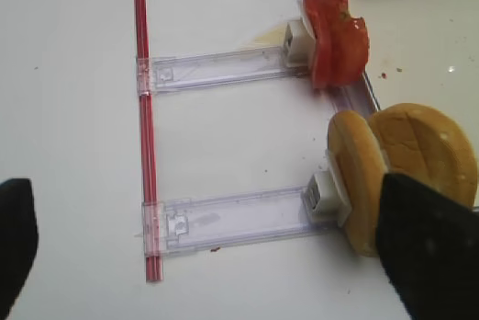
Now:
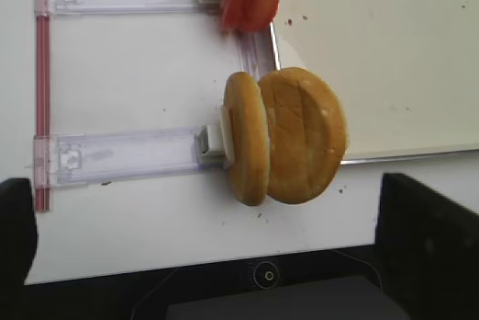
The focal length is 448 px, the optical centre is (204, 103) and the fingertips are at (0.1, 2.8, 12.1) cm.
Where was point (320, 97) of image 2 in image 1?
[435, 122]
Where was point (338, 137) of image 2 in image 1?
[466, 161]
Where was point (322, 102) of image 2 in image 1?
[439, 126]
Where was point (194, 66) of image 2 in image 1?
[290, 126]
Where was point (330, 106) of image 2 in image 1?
[449, 129]
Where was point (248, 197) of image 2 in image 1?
[374, 236]
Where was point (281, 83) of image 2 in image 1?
[387, 119]
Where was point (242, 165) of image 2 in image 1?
[361, 204]
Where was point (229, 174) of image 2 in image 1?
[347, 229]
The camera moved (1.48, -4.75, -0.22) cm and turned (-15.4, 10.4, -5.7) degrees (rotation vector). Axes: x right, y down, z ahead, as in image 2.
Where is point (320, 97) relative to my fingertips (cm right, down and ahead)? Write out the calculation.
In image 1: (435, 122)
Lens distortion: small
Without the rotation = (435, 122) rotated by (15.4, -10.4, 5.7) degrees = (346, 21)
Parallax in y = 21 - 97 = -76 px
Pixels from centre = 21 - 103 = -82 px
Depth = (focal length × move down - pixels from centre × move ahead) / parallax = (448 × (-4.75) - (-82) × (-0.22)) / (-76) = (-2128 - 18.04) / (-76) = -2146.04 / (-76) = 28.2 cm
Right of the camera = (x - centre x) × depth / focal length = (320 - 204) × 28.2 / 448 = 7.3 cm
Down from the camera = (y - centre y) × depth / focal length = (97 - 103) × 28.2 / 448 = -0.4 cm
From the fingertips = (right, down, depth) - fingertips = (7.3, -0.4, 28.2) - (0.1, 2.8, 12.1) = (7.2, -3.2, 16.1) cm
If I closed now, would that point be between the fingertips? no
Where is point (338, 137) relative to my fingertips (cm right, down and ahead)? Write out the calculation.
In image 1: (466, 161)
Lens distortion: small
Without the rotation = (466, 161) rotated by (15.4, -10.4, 5.7) degrees = (365, 60)
Parallax in y = 60 - 137 = -77 px
Pixels from centre = 60 - 103 = -43 px
Depth = (focal length × move down - pixels from centre × move ahead) / parallax = (448 × (-4.75) - (-43) × (-0.22)) / (-77) = (-2128 - 9.46) / (-77) = -2137.46 / (-77) = 27.8 cm
Right of the camera = (x - centre x) × depth / focal length = (338 - 204) × 27.8 / 448 = 8.3 cm
Down from the camera = (y - centre y) × depth / focal length = (137 - 103) × 27.8 / 448 = 2.1 cm
From the fingertips = (right, down, depth) - fingertips = (8.3, 2.1, 27.8) - (0.1, 2.8, 12.1) = (8.2, -0.7, 15.7) cm
If I closed now, would that point be between the fingertips? no
